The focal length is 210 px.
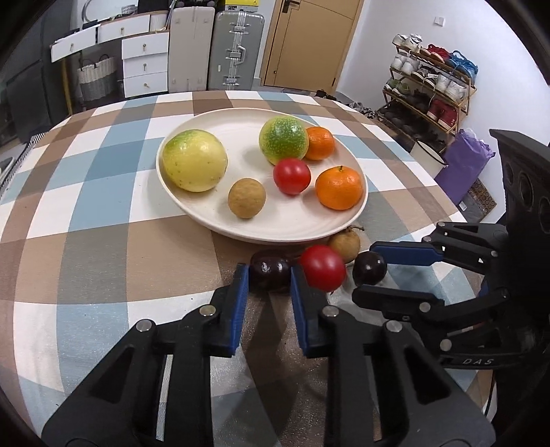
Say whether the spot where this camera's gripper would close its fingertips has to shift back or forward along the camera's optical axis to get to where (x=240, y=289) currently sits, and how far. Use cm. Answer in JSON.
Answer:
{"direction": "back", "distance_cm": 3.5}

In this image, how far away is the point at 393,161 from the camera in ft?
0.976

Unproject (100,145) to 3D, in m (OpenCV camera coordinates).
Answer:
(-0.212, -0.087, 0.193)

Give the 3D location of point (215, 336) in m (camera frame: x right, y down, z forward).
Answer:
(-0.020, 0.046, 0.068)

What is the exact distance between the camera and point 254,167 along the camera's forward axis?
202 millimetres

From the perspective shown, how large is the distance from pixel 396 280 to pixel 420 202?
0.154 meters

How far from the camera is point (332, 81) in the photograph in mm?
2029

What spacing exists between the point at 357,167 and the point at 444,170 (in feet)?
4.177

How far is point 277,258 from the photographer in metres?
0.121

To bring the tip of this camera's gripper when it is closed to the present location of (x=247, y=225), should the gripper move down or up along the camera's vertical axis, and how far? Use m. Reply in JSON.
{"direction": "up", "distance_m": 0.027}

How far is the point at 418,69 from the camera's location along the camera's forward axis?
37.17 inches

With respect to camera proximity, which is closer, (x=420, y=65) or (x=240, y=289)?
(x=240, y=289)

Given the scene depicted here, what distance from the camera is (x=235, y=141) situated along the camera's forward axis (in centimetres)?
22.5

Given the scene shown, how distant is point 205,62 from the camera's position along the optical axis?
1.159 meters

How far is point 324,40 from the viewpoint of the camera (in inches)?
62.16

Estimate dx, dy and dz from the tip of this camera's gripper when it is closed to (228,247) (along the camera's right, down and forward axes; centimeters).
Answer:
(-2.8, -1.2, 1.4)

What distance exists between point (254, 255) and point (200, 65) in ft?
5.175

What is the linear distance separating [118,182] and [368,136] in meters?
0.392

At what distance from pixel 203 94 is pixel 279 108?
14.5 centimetres

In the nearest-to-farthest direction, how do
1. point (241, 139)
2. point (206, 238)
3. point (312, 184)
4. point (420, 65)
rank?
1. point (206, 238)
2. point (312, 184)
3. point (241, 139)
4. point (420, 65)

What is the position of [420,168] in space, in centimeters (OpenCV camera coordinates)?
(28.8, -8.8, 31.9)

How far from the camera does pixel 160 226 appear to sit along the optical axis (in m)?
0.144

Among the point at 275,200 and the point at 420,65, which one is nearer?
the point at 275,200

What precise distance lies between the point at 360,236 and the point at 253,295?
10.8cm

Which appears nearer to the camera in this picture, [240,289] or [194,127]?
[240,289]

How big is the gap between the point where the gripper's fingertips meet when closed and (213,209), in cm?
6.3

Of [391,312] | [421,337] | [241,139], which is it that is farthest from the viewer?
[241,139]
